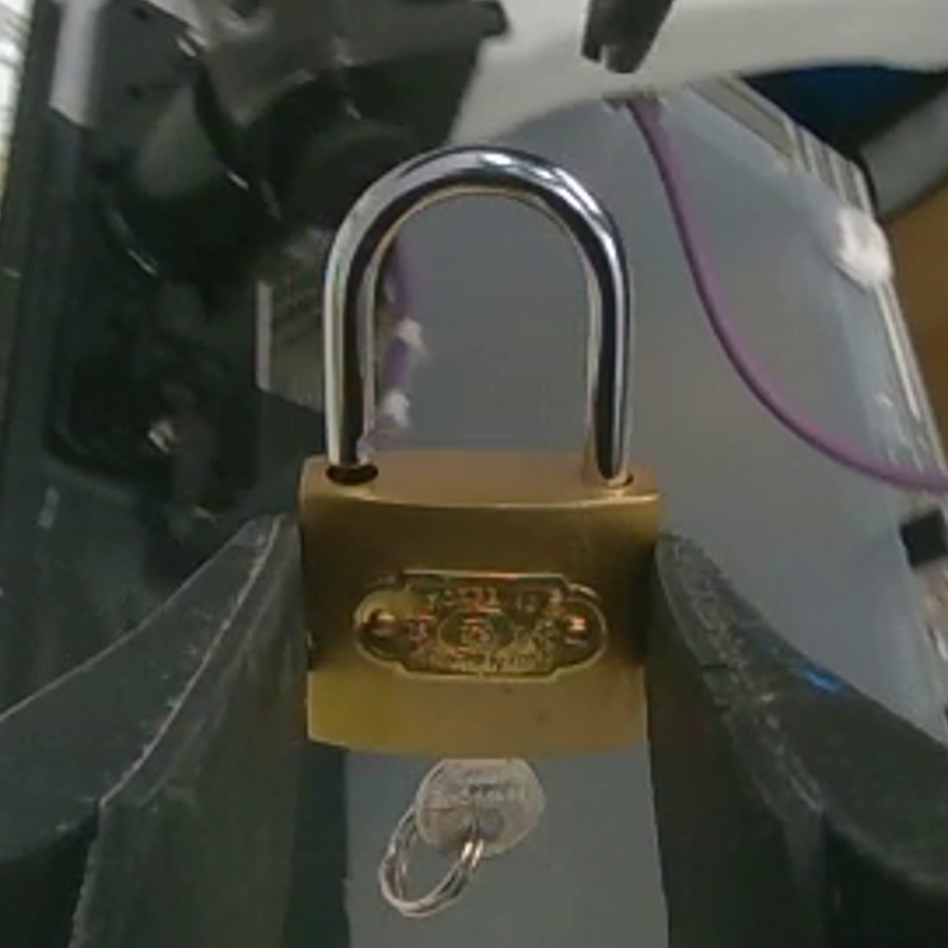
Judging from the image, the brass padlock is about 6.4 cm long.
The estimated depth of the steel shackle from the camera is 13.3 cm.
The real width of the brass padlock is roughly 3.0 cm.
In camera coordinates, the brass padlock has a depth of 13.9 cm.
